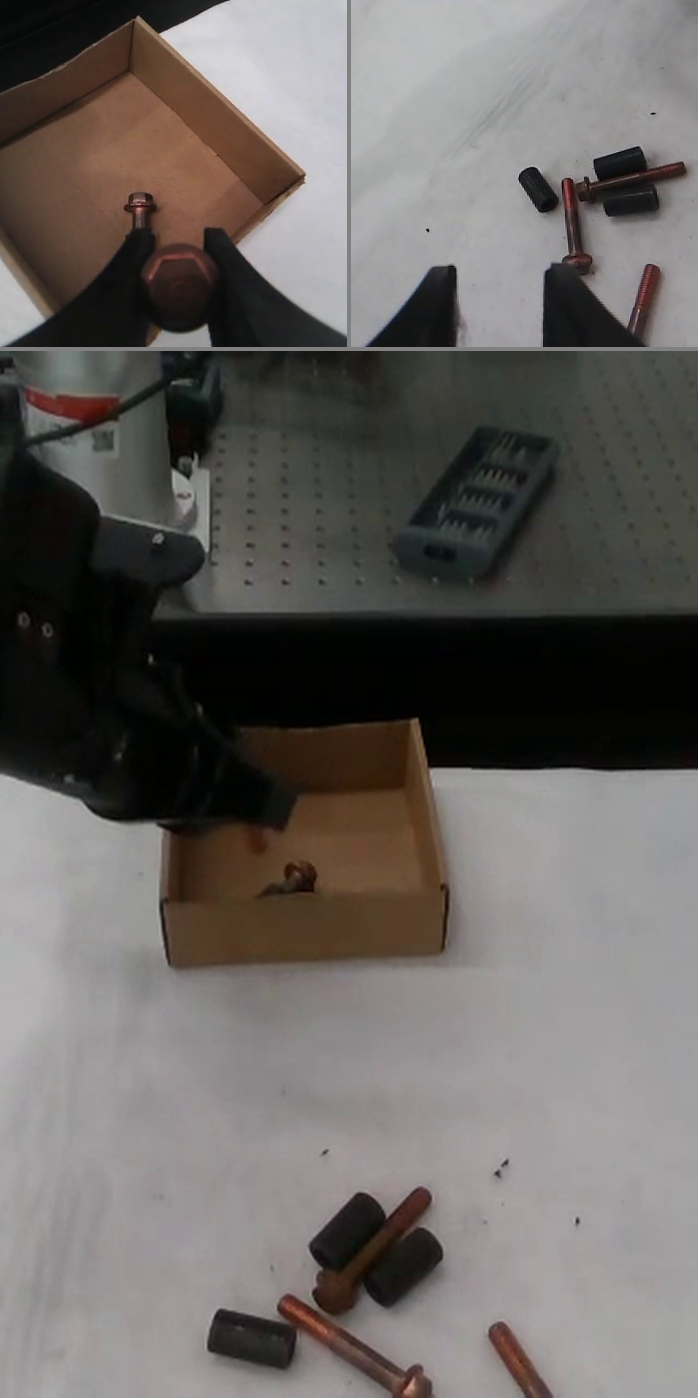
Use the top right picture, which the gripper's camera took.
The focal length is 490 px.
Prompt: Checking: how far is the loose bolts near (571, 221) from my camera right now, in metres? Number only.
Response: 0.349

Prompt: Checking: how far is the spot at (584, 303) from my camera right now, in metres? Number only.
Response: 0.100

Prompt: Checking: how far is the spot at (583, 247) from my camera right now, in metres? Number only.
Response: 0.345

